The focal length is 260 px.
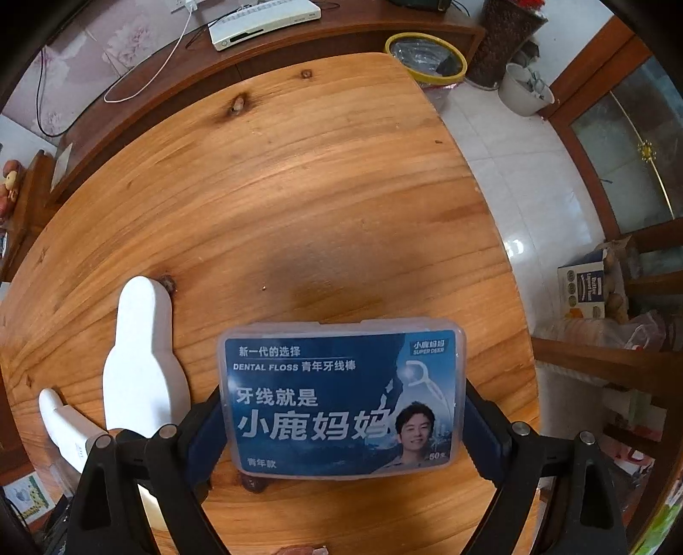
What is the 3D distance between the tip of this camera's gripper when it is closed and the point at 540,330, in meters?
0.95

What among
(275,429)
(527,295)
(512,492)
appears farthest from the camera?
(527,295)

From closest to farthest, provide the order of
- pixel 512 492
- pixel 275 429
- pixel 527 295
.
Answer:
pixel 512 492 < pixel 275 429 < pixel 527 295

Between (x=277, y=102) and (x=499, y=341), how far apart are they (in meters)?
0.18

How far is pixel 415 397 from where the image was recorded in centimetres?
8.2

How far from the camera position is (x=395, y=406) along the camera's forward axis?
0.267 feet

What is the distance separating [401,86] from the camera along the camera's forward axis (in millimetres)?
119

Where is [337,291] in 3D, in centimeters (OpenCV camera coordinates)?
(-0.4, -0.4, 11.4)

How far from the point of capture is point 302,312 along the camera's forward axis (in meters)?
0.11

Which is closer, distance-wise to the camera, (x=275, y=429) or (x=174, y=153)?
(x=275, y=429)

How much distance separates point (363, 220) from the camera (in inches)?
4.55

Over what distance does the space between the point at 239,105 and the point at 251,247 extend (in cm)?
9.5

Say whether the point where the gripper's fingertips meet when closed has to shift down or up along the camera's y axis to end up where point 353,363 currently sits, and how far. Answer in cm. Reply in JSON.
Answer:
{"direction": "up", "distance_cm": 1.7}

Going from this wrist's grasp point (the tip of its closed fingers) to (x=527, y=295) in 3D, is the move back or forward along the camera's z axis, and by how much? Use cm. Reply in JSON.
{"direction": "forward", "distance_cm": 64.0}

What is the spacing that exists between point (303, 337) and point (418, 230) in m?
0.07

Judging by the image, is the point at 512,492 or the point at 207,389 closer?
the point at 512,492

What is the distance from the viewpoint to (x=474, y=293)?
116 millimetres

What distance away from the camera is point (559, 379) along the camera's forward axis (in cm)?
75.6

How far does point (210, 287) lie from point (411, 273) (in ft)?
0.31

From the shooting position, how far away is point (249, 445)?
8.0 cm

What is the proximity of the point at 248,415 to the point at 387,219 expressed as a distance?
100 millimetres

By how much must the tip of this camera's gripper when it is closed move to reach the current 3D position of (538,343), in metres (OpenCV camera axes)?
(0.593, 0.092, 0.522)

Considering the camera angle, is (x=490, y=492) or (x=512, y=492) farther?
(x=490, y=492)

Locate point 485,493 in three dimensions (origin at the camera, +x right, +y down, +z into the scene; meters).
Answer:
(0.085, 0.117, 0.112)

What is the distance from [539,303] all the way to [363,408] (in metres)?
0.98

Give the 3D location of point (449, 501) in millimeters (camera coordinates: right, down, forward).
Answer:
(60, 116, 111)

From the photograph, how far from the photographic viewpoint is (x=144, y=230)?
11.3 cm
